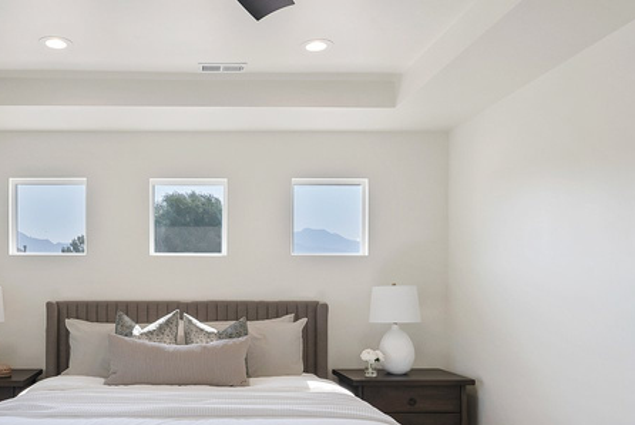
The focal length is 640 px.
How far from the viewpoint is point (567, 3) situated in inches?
117

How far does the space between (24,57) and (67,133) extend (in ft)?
3.24

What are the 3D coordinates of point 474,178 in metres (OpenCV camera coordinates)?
(1.02, -0.19, 4.73)

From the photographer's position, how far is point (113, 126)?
4.51 metres

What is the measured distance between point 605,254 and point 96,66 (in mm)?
2965

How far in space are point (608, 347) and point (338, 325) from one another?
6.60ft

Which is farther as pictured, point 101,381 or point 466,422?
point 466,422

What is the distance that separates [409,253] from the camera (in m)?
5.02

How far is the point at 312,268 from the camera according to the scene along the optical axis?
4.86m

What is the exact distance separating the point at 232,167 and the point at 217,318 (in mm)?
1140

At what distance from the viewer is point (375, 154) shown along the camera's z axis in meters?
5.06

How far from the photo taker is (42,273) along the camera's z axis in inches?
174

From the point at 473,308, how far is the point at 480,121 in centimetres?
126

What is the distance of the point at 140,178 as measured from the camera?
4.65m

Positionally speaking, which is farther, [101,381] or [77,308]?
[77,308]

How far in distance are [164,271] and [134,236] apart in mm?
347

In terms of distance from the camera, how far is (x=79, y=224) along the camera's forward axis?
4.55m

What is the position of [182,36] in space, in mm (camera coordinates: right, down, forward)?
(-749, -926, 3504)

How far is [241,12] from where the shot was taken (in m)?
3.24

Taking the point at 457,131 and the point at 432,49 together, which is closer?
the point at 432,49

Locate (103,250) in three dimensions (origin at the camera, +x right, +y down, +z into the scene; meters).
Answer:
(-1.61, 0.28, 4.55)
